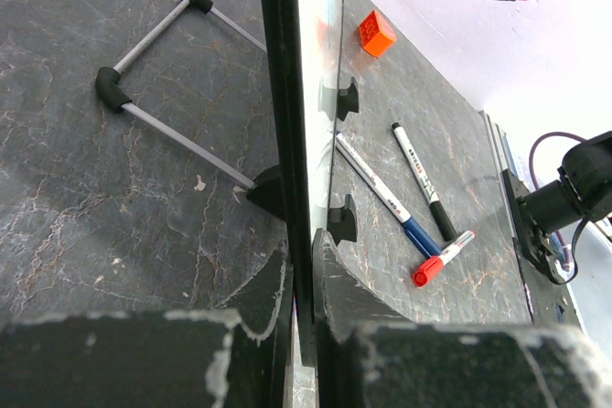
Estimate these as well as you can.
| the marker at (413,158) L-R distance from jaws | Right: 11cm. |
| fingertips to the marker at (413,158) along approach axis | 21cm. |
